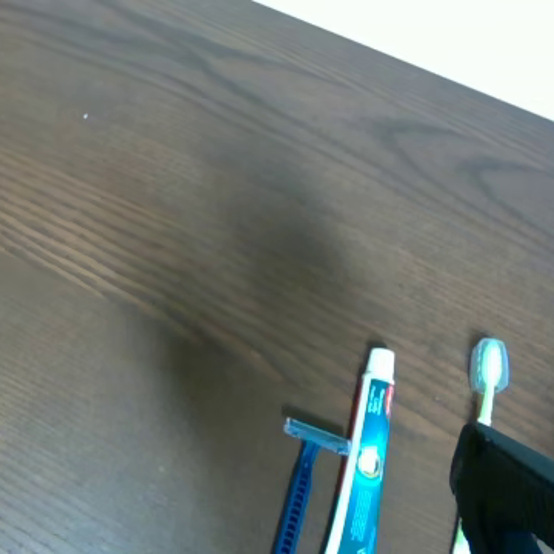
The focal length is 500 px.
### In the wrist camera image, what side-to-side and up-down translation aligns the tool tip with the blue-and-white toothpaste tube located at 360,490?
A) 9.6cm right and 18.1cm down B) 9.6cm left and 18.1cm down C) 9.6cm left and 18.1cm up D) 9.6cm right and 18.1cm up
A

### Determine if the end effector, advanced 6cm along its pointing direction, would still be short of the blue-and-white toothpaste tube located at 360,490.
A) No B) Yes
B

